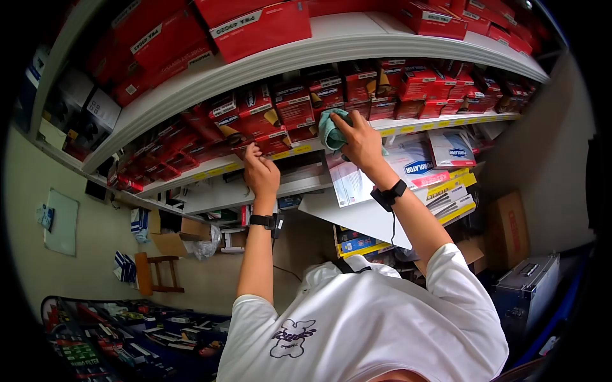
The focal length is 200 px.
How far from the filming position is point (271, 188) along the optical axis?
18.63 inches

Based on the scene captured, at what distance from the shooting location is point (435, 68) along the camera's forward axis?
14.01 inches

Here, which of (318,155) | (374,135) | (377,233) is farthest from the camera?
(377,233)

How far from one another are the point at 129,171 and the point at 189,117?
1.104 ft

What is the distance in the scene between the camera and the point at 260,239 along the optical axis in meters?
0.441

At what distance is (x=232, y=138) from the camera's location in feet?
1.471

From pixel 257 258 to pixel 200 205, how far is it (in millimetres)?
659

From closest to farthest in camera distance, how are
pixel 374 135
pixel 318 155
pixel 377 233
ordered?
pixel 374 135
pixel 318 155
pixel 377 233

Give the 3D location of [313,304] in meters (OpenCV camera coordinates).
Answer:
(0.020, 0.229, 0.321)

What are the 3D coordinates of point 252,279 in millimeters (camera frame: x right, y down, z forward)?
(-112, 213, 388)

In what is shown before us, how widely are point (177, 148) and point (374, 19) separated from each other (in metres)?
0.567

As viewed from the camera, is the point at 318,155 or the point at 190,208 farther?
the point at 190,208

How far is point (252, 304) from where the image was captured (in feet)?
1.074

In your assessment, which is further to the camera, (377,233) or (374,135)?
(377,233)

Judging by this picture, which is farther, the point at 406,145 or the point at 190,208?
the point at 190,208

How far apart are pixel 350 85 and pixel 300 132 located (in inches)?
7.08

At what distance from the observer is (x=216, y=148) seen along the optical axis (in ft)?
1.654

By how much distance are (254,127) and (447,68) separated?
20.36 inches

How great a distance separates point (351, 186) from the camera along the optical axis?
29.22 inches

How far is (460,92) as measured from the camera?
0.375 meters

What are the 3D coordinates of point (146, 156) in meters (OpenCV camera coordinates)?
(-0.443, -0.076, 0.421)

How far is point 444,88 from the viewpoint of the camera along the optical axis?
361 millimetres

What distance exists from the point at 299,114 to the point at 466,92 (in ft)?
1.633
